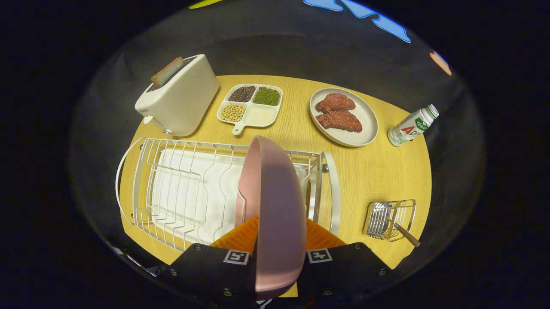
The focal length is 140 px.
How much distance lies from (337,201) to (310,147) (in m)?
0.184

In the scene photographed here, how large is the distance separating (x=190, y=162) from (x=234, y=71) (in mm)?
424

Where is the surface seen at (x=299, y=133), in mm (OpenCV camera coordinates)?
(46, -70, 318)

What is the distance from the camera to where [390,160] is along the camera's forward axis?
30.2 cm

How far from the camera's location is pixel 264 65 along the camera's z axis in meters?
0.395

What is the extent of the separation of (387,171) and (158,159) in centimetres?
60.5

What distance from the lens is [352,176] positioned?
28.5 centimetres

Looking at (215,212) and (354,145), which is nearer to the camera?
(215,212)

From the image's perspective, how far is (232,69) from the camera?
40.7 centimetres

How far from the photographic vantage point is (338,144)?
311 mm

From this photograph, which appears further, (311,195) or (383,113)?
(383,113)

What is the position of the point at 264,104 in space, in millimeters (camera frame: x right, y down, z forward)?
(-38, -162, 330)

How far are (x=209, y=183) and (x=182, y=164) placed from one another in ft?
0.298

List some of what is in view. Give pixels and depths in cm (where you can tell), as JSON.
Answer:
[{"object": "pink plate", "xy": [275, 206]}, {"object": "small wire basket", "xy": [388, 219]}, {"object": "white toaster", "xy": [180, 96], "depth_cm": 21.4}, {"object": "brown spoon handle", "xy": [407, 236]}, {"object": "round wooden table", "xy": [378, 171], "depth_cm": 28.9}, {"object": "white wire dish rack", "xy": [180, 189]}]

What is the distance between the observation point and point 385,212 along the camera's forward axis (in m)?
0.232

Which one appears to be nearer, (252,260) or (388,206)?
(252,260)

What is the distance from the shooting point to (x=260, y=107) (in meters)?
0.327

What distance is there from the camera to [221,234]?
229 millimetres
